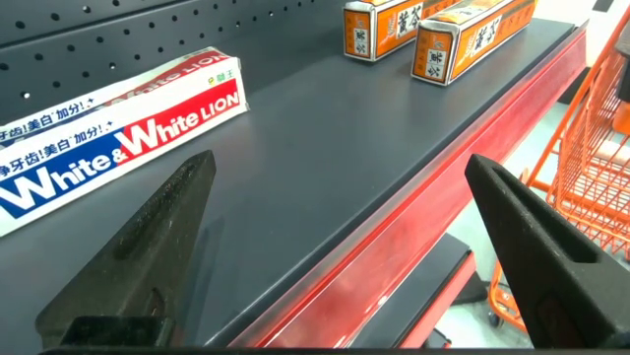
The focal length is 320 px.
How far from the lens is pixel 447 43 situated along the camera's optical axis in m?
0.27

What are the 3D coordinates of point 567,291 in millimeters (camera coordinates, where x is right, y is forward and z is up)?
(58, 73, -25)

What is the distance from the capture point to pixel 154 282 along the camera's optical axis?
0.08 meters

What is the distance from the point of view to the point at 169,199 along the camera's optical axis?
9.8cm

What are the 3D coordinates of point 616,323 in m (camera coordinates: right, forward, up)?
(0.059, 0.062, -0.028)

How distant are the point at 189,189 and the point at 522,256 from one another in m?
0.10

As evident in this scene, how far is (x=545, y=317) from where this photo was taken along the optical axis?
0.263 feet

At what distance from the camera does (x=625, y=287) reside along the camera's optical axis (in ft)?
0.23

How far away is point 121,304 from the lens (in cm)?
6.6

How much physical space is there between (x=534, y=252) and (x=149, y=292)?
0.323 ft

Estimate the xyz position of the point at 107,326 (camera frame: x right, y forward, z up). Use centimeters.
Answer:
(-4.0, 6.2, -2.8)

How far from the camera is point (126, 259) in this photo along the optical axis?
0.08 metres

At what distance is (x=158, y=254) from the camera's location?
0.08 metres

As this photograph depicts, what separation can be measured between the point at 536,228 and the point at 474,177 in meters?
0.04

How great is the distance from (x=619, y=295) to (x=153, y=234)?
0.11 meters

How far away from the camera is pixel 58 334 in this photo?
0.06 metres
